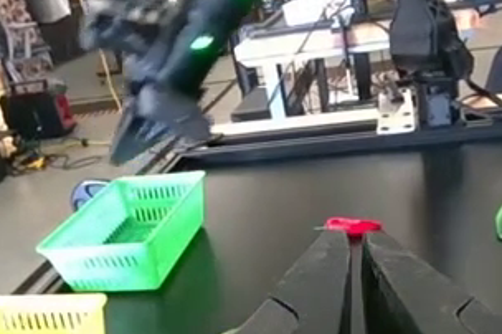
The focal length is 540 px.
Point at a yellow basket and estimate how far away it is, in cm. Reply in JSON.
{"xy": [37, 328], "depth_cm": 39.7}
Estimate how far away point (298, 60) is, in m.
1.761
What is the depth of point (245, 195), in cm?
64.2
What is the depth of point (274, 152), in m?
0.744
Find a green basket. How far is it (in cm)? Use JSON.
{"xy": [114, 248], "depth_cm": 45.9}
